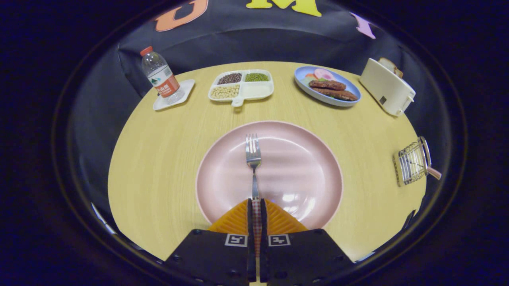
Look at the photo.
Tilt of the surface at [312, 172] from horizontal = 4 degrees
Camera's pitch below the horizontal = 62 degrees
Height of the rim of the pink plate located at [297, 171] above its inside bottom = 22 millimetres
